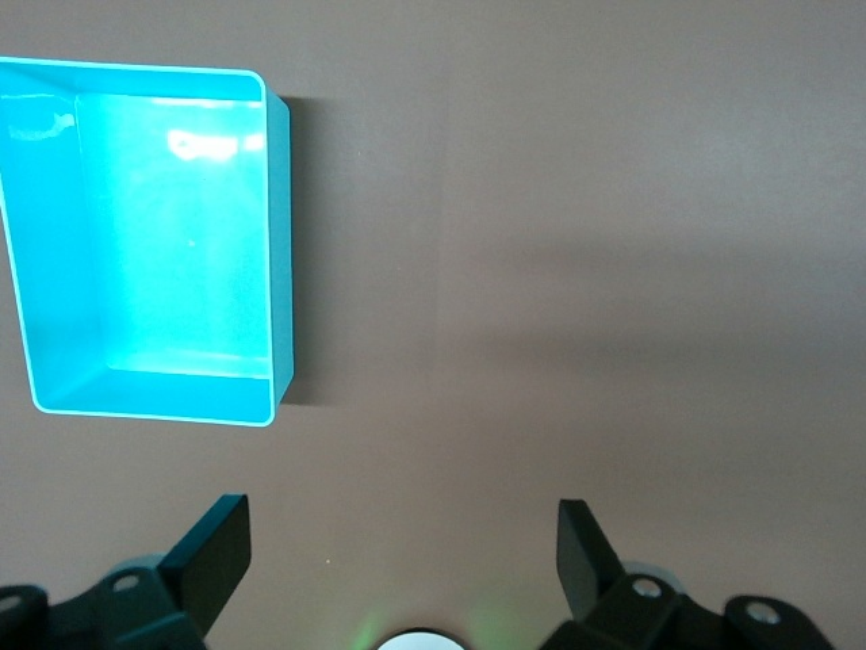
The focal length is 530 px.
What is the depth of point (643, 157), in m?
0.536
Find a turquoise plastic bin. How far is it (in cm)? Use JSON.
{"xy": [145, 202], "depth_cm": 55.5}
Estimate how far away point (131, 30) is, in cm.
51.5
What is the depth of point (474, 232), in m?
0.558
